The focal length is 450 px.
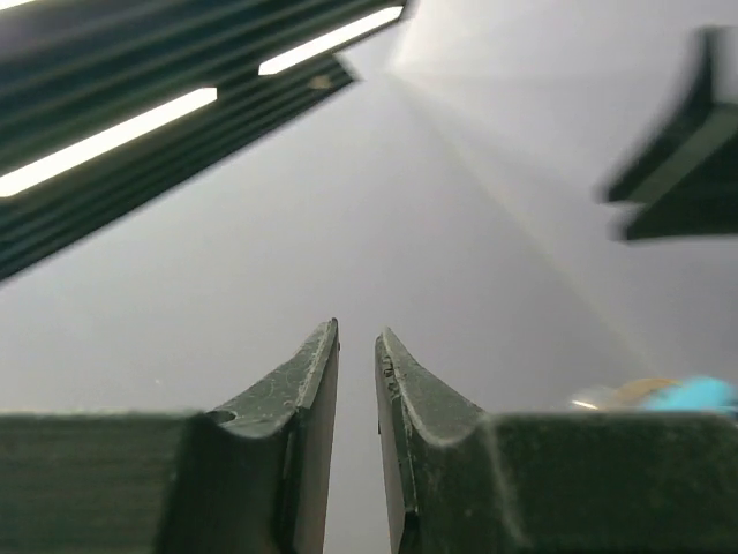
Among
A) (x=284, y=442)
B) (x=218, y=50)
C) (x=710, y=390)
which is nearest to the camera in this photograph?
(x=284, y=442)

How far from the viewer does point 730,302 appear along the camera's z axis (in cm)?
76.1

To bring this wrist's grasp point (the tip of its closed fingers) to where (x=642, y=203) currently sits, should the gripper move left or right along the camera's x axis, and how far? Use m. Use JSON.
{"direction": "right", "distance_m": 0.152}

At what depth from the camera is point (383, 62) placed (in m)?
1.065

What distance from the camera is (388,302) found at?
87.2 cm

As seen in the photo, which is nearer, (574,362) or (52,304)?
(52,304)

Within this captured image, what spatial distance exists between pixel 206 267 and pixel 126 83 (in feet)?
6.007

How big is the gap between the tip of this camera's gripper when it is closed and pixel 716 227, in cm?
20.1

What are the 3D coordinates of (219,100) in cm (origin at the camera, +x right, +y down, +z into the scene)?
(-82.0, -104.1, 261.6)

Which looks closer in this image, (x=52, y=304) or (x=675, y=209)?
(x=675, y=209)

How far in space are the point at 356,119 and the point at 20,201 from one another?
2.153 meters

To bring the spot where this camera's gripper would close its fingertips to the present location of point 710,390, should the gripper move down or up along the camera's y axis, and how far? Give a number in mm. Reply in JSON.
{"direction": "down", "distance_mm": 64}

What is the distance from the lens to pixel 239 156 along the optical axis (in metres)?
0.880

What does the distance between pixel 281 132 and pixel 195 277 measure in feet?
1.167

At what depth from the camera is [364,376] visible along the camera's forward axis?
81.4cm

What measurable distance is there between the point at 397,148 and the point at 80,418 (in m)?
1.018

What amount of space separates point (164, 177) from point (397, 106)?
6.879 ft

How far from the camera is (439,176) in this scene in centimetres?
101.0

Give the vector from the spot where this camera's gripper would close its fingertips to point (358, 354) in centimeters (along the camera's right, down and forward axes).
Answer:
(-0.3, 11.7, 67.4)

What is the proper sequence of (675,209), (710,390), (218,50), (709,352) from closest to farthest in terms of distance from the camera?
(675,209), (710,390), (709,352), (218,50)

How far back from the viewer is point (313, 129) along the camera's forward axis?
37.49 inches

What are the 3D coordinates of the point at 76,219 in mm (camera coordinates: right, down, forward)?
(-1610, -341, 2539)

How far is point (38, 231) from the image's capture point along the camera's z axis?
2442mm

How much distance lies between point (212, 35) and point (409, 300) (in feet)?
6.741

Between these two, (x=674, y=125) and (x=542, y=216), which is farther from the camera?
(x=542, y=216)

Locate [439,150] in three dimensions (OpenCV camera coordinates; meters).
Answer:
(0.181, -0.296, 1.034)

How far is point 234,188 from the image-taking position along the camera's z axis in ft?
2.806
